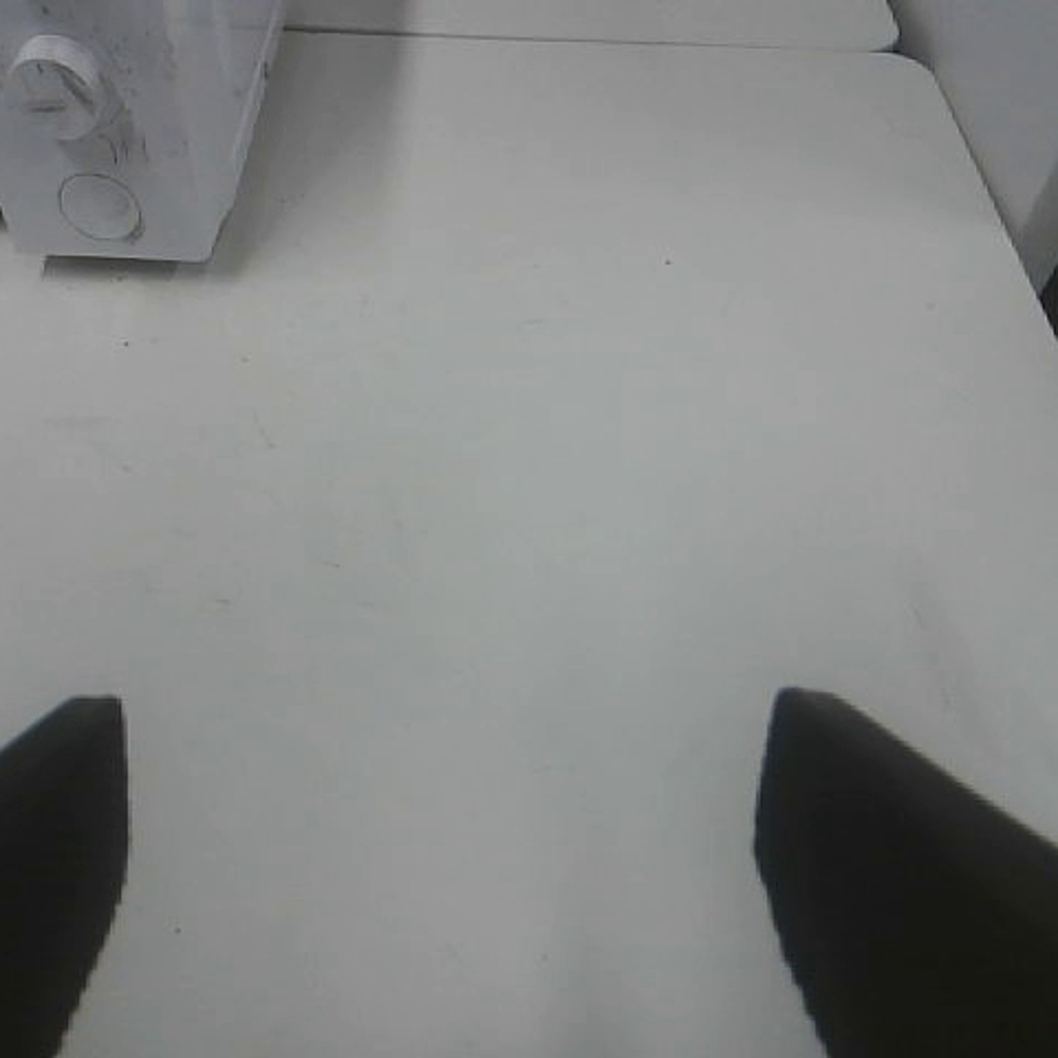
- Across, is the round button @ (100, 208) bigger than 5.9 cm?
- No.
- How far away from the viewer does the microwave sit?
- 44.5 cm.
